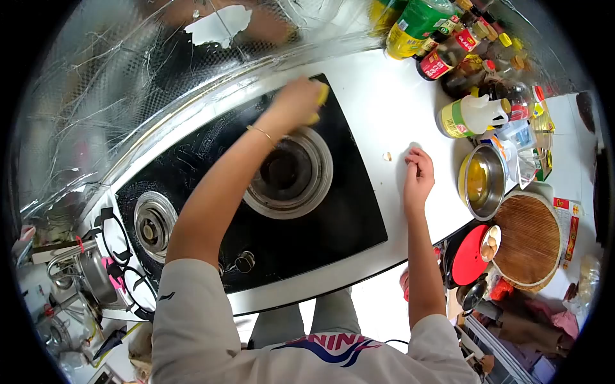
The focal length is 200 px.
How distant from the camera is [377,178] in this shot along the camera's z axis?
41.6 centimetres

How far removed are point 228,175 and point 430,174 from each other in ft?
1.26

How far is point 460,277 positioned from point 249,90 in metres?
1.05

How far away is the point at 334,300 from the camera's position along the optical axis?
681 millimetres

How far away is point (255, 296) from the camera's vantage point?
1.469ft

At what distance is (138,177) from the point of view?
1.357 feet

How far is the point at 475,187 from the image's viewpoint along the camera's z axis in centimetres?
40.7

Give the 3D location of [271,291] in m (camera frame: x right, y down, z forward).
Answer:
(-0.090, 0.228, 0.443)

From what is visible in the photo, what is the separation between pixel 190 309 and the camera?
151mm

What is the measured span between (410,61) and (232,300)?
0.79 meters

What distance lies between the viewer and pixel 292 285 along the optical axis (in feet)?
1.45

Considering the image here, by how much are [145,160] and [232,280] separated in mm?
437

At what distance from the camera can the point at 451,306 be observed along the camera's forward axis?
127.0cm

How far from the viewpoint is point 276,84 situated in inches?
15.60

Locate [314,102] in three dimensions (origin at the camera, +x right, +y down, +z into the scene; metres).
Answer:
(0.012, -0.183, 0.343)

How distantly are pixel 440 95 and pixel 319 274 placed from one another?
0.57m

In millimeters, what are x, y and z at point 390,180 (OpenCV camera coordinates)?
(187, -42, 418)
